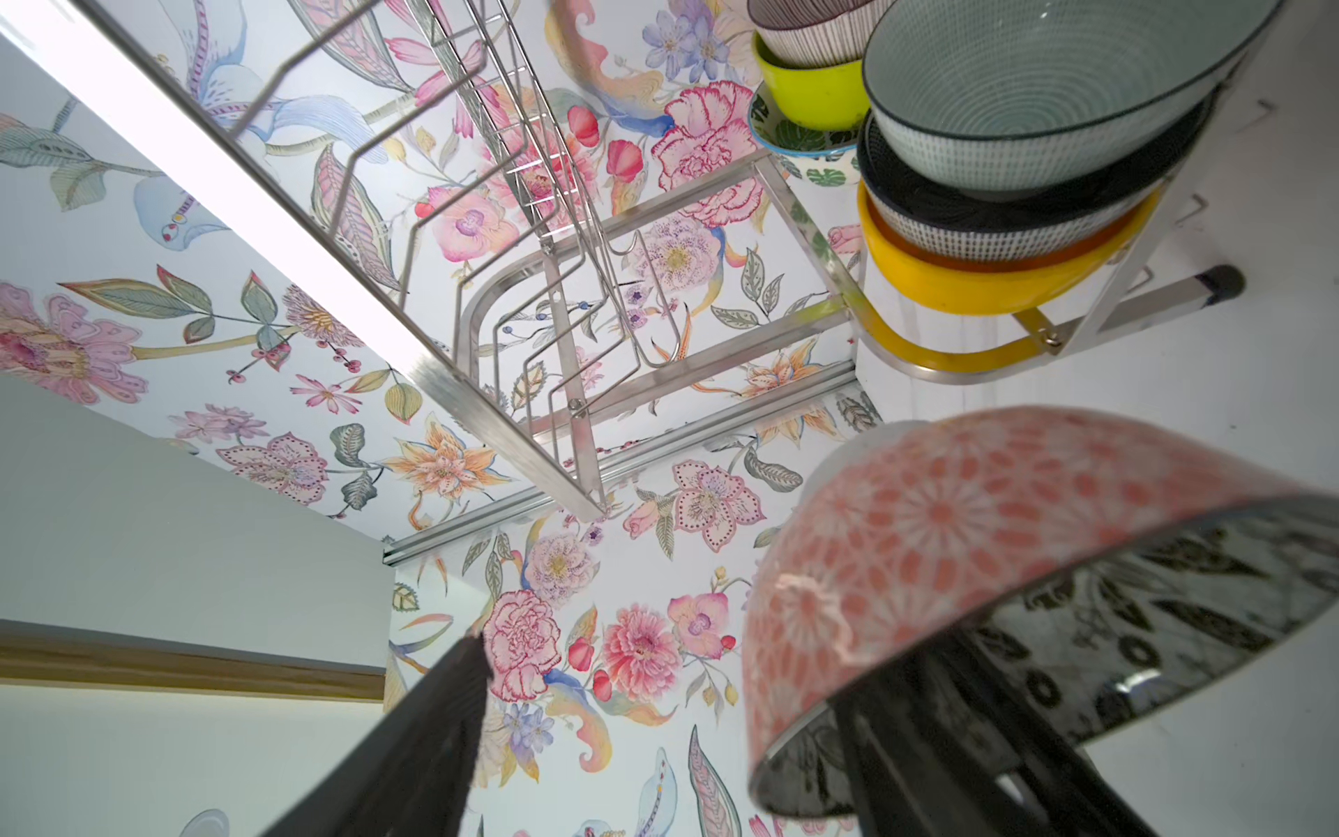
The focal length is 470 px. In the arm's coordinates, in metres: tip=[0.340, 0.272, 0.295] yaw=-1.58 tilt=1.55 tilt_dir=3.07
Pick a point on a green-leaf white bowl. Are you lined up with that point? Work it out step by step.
Green-leaf white bowl: pixel (816, 155)
Spot straight below the gripper: (753, 630)
Error right in the image: about -0.056 m (as if seen from straight overhead; perspective puts the point's pixel right of the landing spot)
Error up in the image: about -0.233 m (as if seen from straight overhead; perspective puts the point's pixel above the landing spot)
Image right, in the arm's axes = (cos(yaw), sin(yaw)) = (cos(-1.58), sin(-1.58)) = (-0.009, -1.000)
Image up, in the arm's axes = (-sin(yaw), cos(yaw)) = (1.000, -0.009)
Move = error right * image right + error up * image up = -0.056 * (-0.009, -1.000) + (-0.233) * (1.000, -0.009) = (-0.232, 0.058) m
Target = tip + move = (0.340, 0.272) + (-0.232, 0.058) = (0.108, 0.330) m
Length of the move = sqrt((-0.232)^2 + 0.058^2) = 0.239 m
Lined up (within 0.02 m)? 0.239 >= 0.02, so no
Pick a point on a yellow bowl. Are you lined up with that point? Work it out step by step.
Yellow bowl: pixel (820, 97)
Spot straight below the gripper: (753, 630)
Error right in the image: about -0.082 m (as if seen from straight overhead; perspective puts the point's pixel right of the landing spot)
Error up in the image: about -0.228 m (as if seen from straight overhead; perspective puts the point's pixel above the landing spot)
Image right, in the arm's axes = (cos(yaw), sin(yaw)) = (cos(-1.58), sin(-1.58)) = (-0.009, -1.000)
Image up, in the arm's axes = (-sin(yaw), cos(yaw)) = (1.000, -0.009)
Move = error right * image right + error up * image up = -0.082 * (-0.009, -1.000) + (-0.228) * (1.000, -0.009) = (-0.227, 0.084) m
Target = tip + move = (0.340, 0.272) + (-0.227, 0.084) = (0.113, 0.356) m
Length of the move = sqrt((-0.227)^2 + 0.084^2) = 0.242 m
Lined up (within 0.02 m)? 0.242 >= 0.02, so no
